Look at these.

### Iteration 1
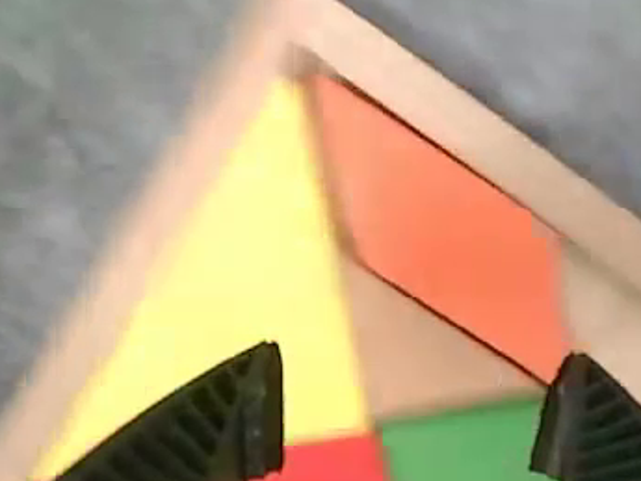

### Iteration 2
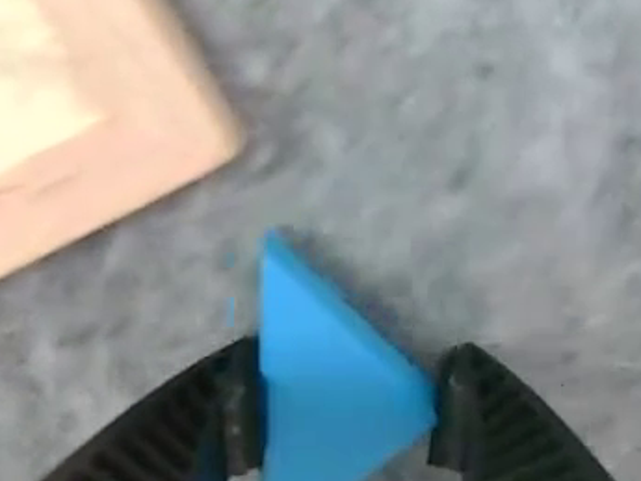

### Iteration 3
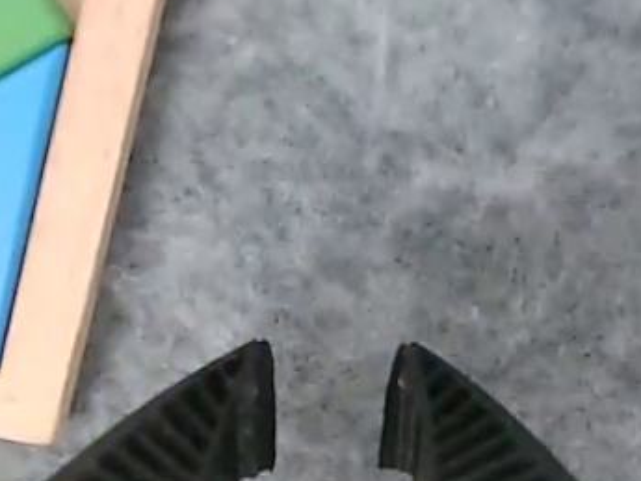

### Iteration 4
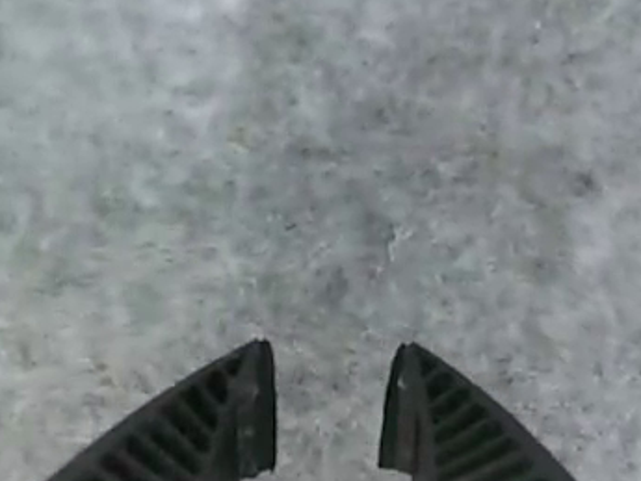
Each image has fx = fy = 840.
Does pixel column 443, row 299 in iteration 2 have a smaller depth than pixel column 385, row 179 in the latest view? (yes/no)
Yes.

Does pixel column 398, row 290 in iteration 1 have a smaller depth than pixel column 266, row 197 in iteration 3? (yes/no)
No.

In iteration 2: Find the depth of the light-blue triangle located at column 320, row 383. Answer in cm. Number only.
11.0

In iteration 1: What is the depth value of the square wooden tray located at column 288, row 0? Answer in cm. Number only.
14.5

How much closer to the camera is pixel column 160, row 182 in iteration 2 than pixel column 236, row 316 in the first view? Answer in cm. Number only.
6.1

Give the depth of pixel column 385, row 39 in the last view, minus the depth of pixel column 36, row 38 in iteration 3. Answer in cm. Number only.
2.3

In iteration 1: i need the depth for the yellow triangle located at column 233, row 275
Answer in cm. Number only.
15.7

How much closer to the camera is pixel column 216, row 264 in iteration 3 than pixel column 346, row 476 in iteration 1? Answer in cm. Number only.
3.5

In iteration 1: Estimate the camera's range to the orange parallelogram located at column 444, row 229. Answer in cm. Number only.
15.5

